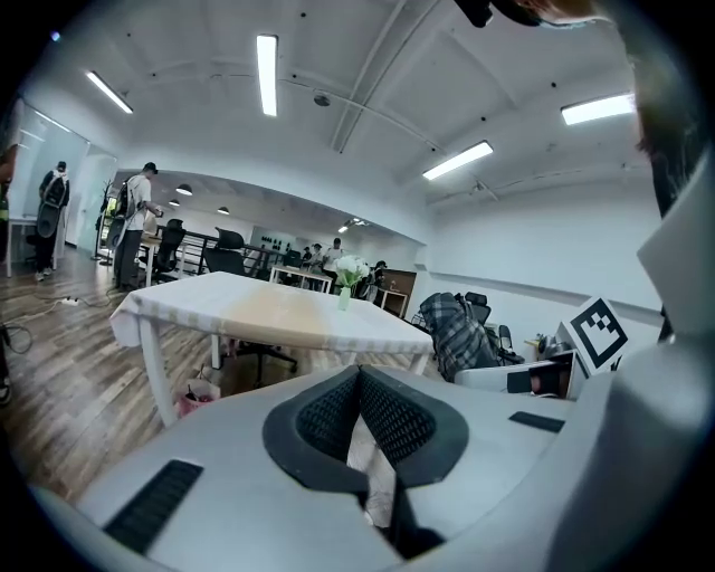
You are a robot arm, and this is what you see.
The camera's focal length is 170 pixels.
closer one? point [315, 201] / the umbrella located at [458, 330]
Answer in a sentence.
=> That would be the umbrella located at [458, 330].
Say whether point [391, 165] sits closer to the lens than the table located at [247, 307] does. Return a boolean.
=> False
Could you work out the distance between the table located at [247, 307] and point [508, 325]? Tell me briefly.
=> Somewhere around 3.72 m.
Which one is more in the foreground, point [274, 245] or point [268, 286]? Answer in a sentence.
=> Point [268, 286] sits closer.
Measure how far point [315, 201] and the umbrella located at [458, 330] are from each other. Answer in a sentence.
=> I'd say 3.64 m.
